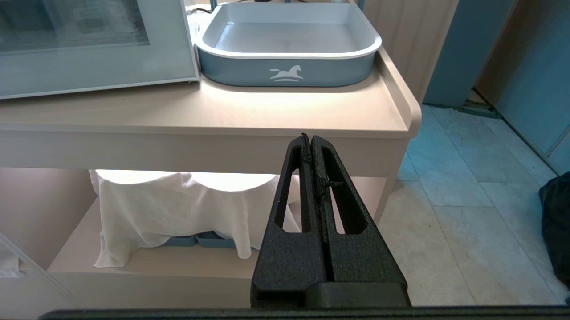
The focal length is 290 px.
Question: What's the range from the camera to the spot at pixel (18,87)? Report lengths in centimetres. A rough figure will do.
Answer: 44 cm

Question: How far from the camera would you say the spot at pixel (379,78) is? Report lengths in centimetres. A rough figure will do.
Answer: 53 cm

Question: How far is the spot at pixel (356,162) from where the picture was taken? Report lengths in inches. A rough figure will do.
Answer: 18 in

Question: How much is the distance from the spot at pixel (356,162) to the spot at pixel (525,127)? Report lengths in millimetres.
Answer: 1867 mm

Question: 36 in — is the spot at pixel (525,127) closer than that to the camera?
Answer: nope

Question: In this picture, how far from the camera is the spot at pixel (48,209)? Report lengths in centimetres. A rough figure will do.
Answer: 76 cm

